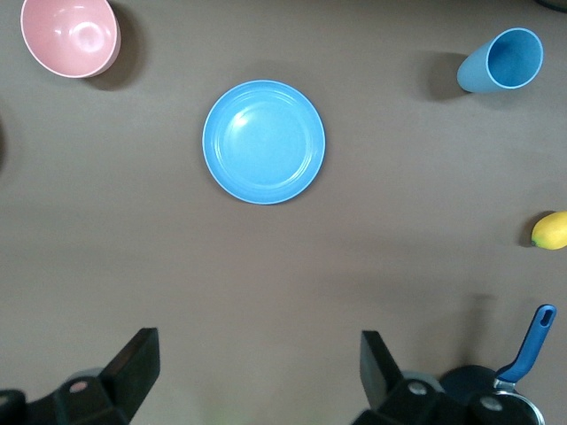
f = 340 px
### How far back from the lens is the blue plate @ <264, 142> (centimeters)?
57.3 cm

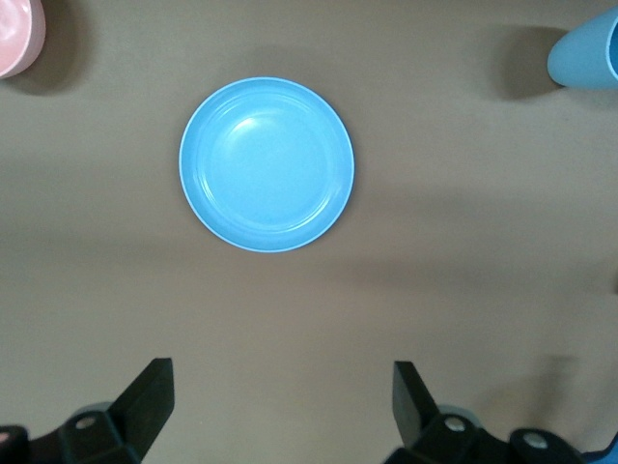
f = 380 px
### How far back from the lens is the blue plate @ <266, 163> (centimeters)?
44.1 cm

